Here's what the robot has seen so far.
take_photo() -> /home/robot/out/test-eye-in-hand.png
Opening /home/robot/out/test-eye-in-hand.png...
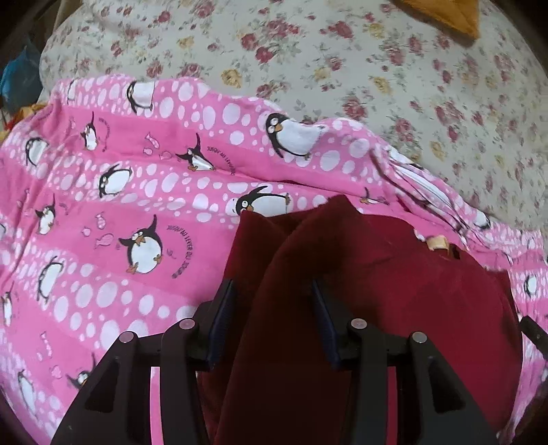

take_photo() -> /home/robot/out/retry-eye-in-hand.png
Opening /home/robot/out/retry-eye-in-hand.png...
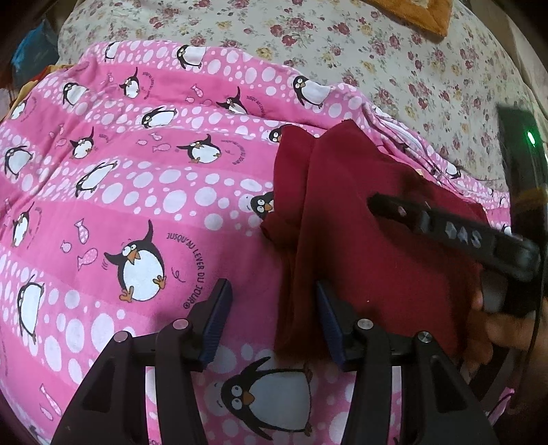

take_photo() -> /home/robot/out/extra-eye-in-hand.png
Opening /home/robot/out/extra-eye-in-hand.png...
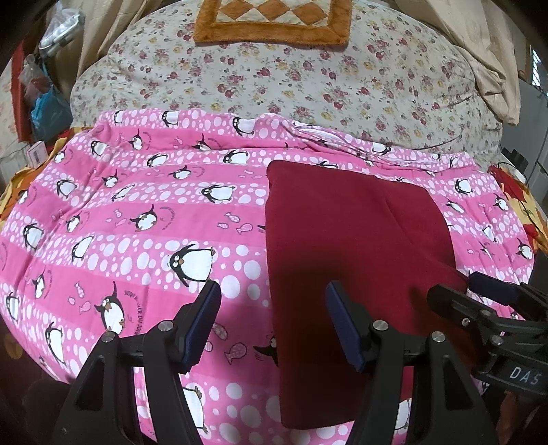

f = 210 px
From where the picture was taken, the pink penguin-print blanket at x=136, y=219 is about 26 centimeters away.
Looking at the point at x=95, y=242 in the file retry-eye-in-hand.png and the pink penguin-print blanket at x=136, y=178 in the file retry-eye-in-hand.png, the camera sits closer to the point at x=95, y=242 in the file retry-eye-in-hand.png.
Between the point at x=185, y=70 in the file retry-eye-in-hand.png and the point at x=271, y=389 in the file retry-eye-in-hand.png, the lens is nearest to the point at x=271, y=389 in the file retry-eye-in-hand.png.
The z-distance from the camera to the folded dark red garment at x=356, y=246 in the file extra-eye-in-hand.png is 17 centimeters.
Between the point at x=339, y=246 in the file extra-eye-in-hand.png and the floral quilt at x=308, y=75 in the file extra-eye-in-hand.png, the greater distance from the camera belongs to the floral quilt at x=308, y=75 in the file extra-eye-in-hand.png.
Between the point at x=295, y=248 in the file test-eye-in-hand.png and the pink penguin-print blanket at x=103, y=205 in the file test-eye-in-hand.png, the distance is 21 centimeters.
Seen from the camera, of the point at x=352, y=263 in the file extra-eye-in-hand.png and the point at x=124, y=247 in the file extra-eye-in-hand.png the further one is the point at x=124, y=247 in the file extra-eye-in-hand.png.
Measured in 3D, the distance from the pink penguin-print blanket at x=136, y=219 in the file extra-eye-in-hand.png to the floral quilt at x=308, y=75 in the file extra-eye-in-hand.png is 49 centimeters.
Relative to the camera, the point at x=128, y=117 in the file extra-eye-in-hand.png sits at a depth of 40 centimeters.
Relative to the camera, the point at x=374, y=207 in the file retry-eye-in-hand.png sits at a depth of 15 centimeters.
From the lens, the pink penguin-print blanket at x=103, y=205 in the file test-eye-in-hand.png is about 17 centimeters away.
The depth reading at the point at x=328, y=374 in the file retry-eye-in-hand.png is 10 centimeters.
